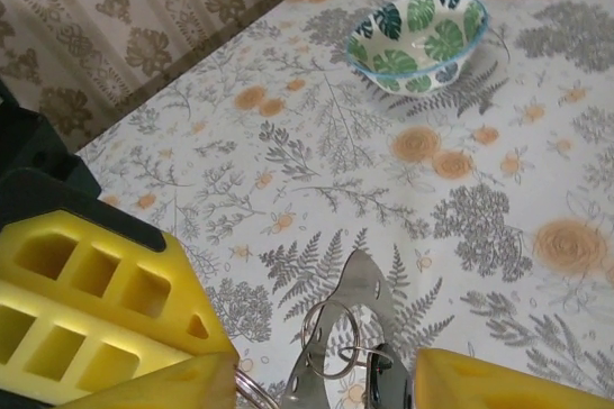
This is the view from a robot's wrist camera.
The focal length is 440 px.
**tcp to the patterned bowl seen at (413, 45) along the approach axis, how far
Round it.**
0.39 m.

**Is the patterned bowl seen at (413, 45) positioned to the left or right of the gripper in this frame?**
Right.

